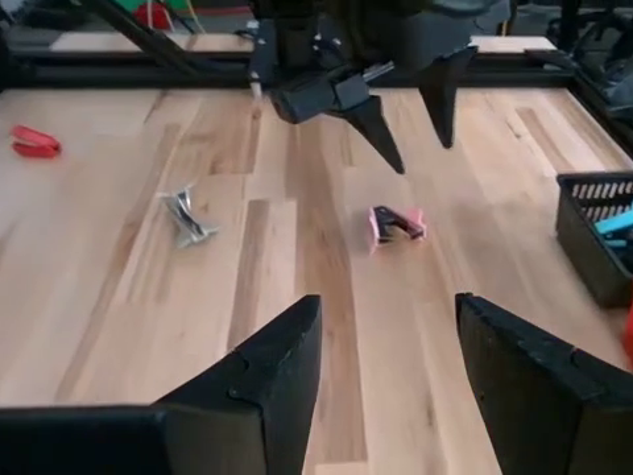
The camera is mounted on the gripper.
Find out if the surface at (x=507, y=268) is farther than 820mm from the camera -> nope
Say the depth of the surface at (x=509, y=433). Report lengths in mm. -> about 77mm
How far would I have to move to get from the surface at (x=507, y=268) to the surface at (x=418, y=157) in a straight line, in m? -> about 0.162m
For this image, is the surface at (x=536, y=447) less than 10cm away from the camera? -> yep
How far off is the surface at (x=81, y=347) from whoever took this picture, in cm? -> about 30.0cm
